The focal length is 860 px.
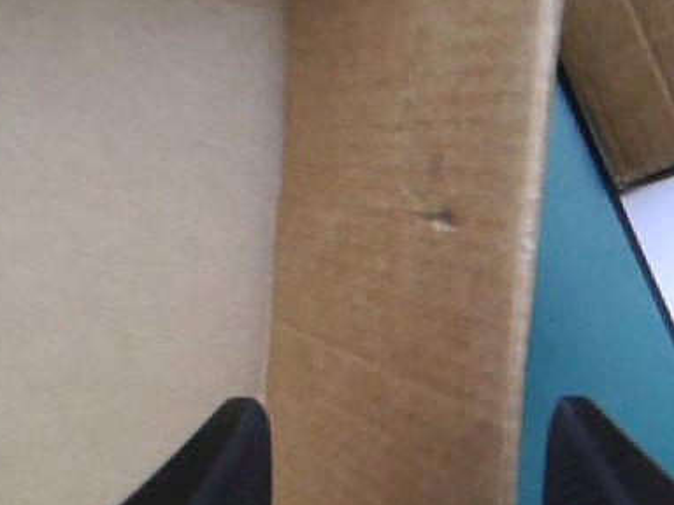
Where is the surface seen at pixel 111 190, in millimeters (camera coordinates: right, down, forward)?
(-62, -17, 245)

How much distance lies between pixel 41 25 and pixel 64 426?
112mm

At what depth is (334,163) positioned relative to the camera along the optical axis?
0.629 feet

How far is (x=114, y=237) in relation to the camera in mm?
246

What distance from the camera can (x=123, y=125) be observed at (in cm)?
24.3

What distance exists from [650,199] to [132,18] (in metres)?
0.149

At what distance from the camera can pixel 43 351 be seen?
9.89 inches

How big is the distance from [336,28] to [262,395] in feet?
0.348

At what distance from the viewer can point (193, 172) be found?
0.793 feet

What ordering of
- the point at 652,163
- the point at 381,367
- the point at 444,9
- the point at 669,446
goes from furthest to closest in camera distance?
1. the point at 669,446
2. the point at 652,163
3. the point at 381,367
4. the point at 444,9

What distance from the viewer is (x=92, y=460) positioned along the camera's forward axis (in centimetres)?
25.2

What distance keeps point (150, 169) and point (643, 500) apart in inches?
7.16

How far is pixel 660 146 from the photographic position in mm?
195

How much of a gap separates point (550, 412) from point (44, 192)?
0.152 meters

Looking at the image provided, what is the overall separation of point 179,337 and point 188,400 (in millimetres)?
18

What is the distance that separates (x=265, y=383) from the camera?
242 millimetres

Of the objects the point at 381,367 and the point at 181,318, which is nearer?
the point at 381,367

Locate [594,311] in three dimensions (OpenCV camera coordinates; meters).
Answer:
(0.069, 0.016, 0.230)

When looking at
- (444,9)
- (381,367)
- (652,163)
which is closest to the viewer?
(444,9)

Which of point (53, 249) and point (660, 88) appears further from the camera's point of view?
point (53, 249)

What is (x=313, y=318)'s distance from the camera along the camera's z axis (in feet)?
0.670

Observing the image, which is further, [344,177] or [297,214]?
[297,214]

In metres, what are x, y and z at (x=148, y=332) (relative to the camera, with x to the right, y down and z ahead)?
(-0.052, 0.022, 0.247)
